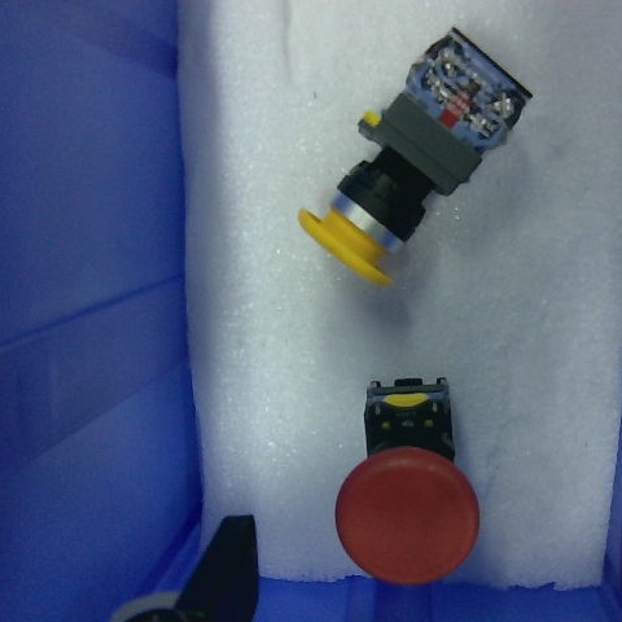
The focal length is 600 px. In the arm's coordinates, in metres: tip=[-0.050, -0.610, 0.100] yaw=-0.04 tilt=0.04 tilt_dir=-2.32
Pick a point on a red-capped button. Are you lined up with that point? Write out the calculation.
Red-capped button: at (407, 522)
Going straight down, the gripper lands at: (435, 528)
Gap right in the image ≈ -0.007 m
Gap up in the image ≈ 0.004 m
Image right, in the arm's axes = (cos(yaw), sin(yaw)) = (cos(-0.04), sin(-0.04)) = (0.999, -0.040)
Image up, in the arm's axes = (-sin(yaw), cos(yaw)) = (0.040, 0.999)
Move = gap right · image right + gap up · image up = -0.007 · (0.999, -0.040) + 0.004 · (0.040, 0.999) = (-0.007, 0.004) m
New position = tip + move = (-0.050, -0.610) + (-0.007, 0.004) = (-0.057, -0.606) m
Distance to move = √((-0.007)² + 0.004²) = 0.008 m
Lined up (within 0.02 m)? 0.008 < 0.02, so yes
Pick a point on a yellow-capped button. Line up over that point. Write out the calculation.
Yellow-capped button: at (410, 195)
Going straight down, the gripper lands at: (435, 528)
Gap right in the image ≈ -0.005 m
Gap up in the image ≈ 0.090 m
Image right, in the arm's axes = (cos(yaw), sin(yaw)) = (cos(-0.04), sin(-0.04)) = (0.999, -0.040)
Image up, in the arm's axes = (-sin(yaw), cos(yaw)) = (0.040, 0.999)
Move = gap right · image right + gap up · image up = -0.005 · (0.999, -0.040) + 0.090 · (0.040, 0.999) = (-0.001, 0.090) m
New position = tip + move = (-0.050, -0.610) + (-0.001, 0.090) = (-0.051, -0.520) m
Distance to move = √((-0.001)² + 0.090²) = 0.090 m
Lined up before moving (within 0.02 m)? 0.090 ≥ 0.02, so no
